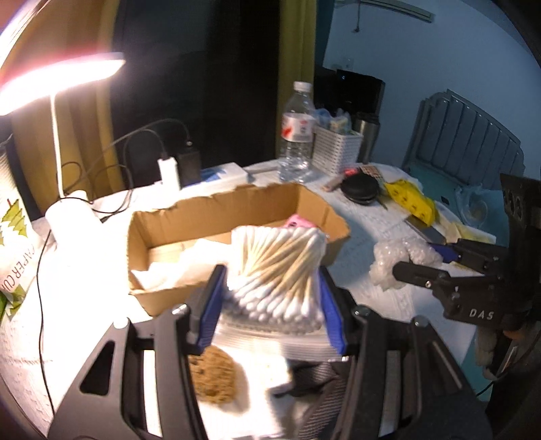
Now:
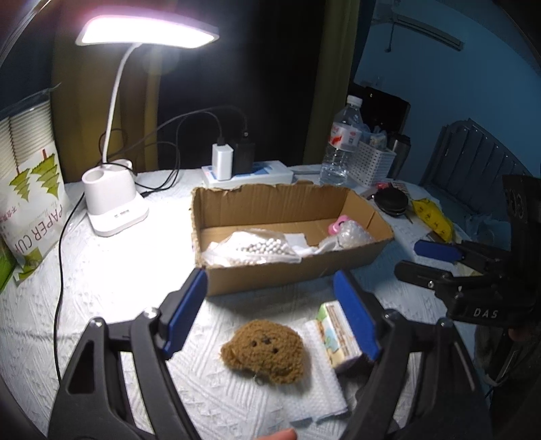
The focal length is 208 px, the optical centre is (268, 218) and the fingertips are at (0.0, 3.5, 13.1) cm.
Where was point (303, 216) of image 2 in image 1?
[252, 221]
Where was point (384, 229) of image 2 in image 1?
[339, 226]
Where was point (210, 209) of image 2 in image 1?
[153, 229]
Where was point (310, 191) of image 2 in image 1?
[253, 195]
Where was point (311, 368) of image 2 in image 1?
[248, 388]
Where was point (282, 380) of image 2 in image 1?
[212, 400]
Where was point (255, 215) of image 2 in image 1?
[199, 228]
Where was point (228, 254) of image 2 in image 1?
[166, 274]
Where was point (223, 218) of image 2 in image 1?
[167, 235]
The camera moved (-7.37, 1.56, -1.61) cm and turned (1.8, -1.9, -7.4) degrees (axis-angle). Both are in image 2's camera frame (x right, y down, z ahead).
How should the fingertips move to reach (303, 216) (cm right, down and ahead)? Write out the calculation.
In image 1: (252, 221)
Lens distortion: small
Corrected for the turn = (252, 221) rotated by (-1.8, 1.9, 7.4) degrees = (258, 226)
Shift in x = 258 − 303 = -45 px
Pixels from centre = 258 − 268 = -10 px
Depth = (focal length × move right − pixels from centre × move ahead) / shift = (208 × (-7.37) − (-10) × (-1.61)) / (-45) = (-1532.96 − 16.1) / (-45) = -1549.06 / (-45) = 34.4 cm
Right of the camera ≈ 5.9 cm
Down from the camera ≈ -0.5 cm
Offset = (right, down, depth) − fingertips = (5.9, -0.5, 34.4) − (0.0, 3.5, 13.1) = (5.9, -4.0, 21.3) cm
Between the fingers? no
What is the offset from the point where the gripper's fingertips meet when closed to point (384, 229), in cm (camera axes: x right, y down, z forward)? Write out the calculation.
In image 1: (339, 226)
Lens distortion: too large to triangulate
Depth ≈ 27.8 cm
Right of the camera ≈ 17.5 cm
Down from the camera ≈ 1.6 cm
Offset = (right, down, depth) − fingertips = (17.5, 1.6, 27.8) − (0.0, 3.5, 13.1) = (17.5, -1.9, 14.7) cm
Between the fingers? no
